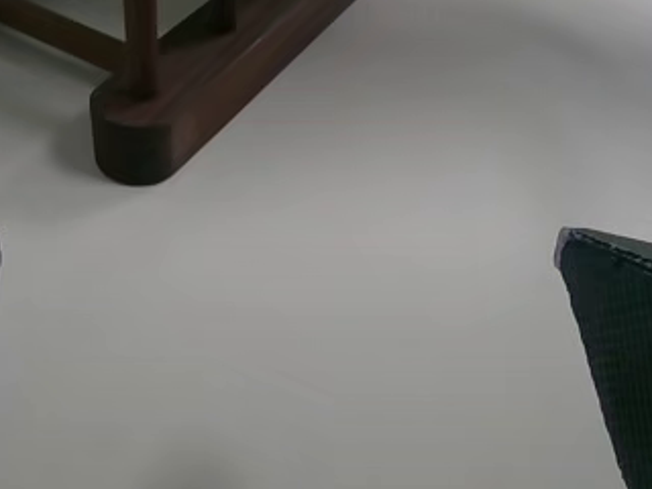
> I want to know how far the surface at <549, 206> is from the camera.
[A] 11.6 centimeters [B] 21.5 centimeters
B
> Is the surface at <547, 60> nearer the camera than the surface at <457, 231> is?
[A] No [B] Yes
A
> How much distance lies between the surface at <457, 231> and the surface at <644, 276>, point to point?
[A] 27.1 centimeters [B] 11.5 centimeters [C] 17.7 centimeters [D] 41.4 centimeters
B
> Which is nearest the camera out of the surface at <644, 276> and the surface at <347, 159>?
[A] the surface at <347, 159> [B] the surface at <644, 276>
B
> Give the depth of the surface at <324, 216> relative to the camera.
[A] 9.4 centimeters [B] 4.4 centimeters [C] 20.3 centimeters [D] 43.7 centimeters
C
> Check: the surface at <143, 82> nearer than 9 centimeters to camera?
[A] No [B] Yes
A
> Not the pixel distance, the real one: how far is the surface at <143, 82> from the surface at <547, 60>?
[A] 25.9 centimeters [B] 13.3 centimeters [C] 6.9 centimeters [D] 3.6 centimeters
B
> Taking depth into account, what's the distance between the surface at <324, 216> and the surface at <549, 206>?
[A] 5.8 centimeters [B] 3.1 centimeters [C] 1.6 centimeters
A
